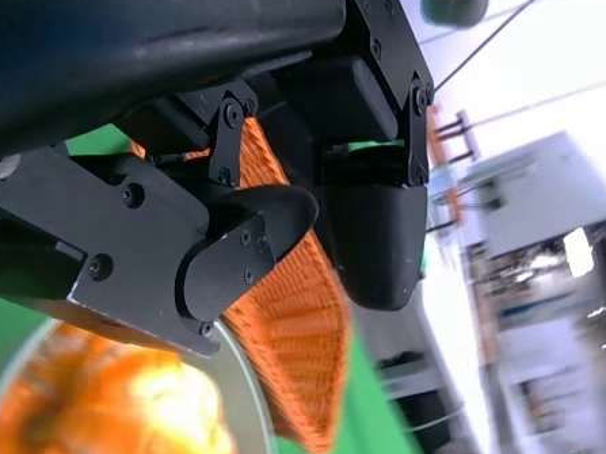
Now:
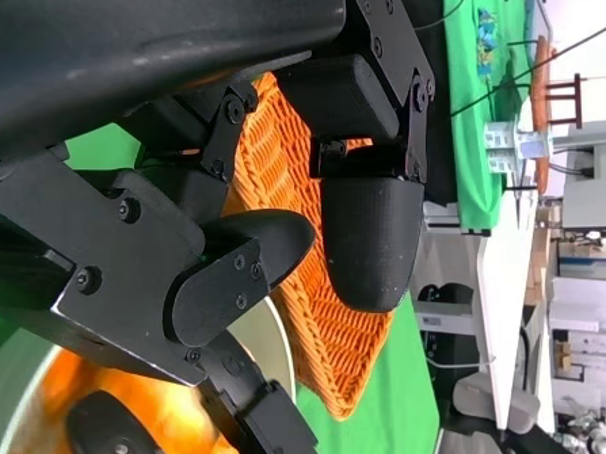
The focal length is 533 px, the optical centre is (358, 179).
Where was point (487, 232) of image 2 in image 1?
[421, 275]
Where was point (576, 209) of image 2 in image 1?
[497, 236]
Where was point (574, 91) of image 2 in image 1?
[460, 128]
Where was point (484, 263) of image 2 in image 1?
[426, 308]
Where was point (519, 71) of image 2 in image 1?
hidden
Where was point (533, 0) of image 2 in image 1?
hidden
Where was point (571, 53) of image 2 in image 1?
[450, 108]
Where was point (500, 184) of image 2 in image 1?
hidden
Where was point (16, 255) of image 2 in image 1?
on the gripper
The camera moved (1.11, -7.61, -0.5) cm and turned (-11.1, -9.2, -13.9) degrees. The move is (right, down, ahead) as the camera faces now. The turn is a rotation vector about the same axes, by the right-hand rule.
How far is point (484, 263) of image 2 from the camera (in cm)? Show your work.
Match in image 1: (426, 308)
Lens distortion: small
Corrected for the turn = (426, 308) rotated by (11.1, 9.2, 13.9) degrees = (490, 228)
Disparity in y = 228 - 263 = -35 px
Pixels from centre = 228 - 179 = 49 px
Depth = (focal length * move down - pixels from centre * move ahead) / disparity = (533 * (-7.61) - 49 * (-0.5)) / (-35) = (-4056.13 - (-24.5)) / (-35) = -4031.63 / (-35) = 115.2 cm
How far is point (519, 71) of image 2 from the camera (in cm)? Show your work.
Match in image 1: hidden, so can't triangulate
Depth by eye ~ 143.9 cm
